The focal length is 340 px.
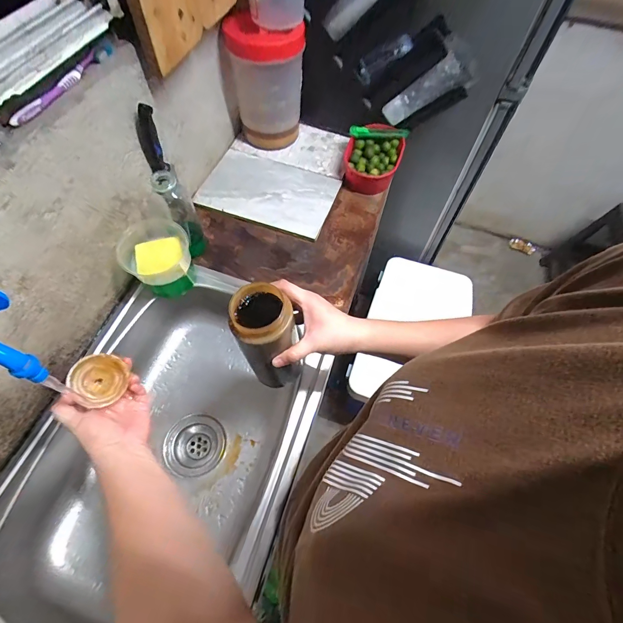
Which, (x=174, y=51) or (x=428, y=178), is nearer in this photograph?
(x=174, y=51)

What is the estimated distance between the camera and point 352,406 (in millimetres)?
1480

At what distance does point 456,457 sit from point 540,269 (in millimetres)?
2076

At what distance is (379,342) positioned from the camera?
429 millimetres

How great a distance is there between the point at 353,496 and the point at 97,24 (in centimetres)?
61.5

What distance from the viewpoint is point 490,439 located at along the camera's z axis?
0.209 m

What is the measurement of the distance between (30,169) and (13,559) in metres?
0.537

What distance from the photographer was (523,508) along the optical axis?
167 millimetres

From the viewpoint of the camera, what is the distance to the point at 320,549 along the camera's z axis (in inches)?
8.69

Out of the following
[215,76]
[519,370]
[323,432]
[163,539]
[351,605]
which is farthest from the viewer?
[323,432]

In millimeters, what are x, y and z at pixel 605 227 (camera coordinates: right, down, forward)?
(1359, -387, 1563)

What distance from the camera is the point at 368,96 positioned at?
898 mm

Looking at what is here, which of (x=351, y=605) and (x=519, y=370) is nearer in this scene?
(x=351, y=605)

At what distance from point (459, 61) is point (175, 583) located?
3.304ft

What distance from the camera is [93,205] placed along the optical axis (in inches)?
20.27

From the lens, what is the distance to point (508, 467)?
0.189 metres

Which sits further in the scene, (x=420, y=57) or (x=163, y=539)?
(x=420, y=57)

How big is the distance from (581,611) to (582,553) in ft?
0.072

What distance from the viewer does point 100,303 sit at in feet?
1.934

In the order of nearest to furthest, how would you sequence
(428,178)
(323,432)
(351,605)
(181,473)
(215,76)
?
(351,605)
(181,473)
(215,76)
(428,178)
(323,432)

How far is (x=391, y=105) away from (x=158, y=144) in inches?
21.92

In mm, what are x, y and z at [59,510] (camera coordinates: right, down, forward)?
(-420, 332, 563)

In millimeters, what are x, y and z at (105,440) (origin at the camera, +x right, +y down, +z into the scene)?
(-240, 151, 395)
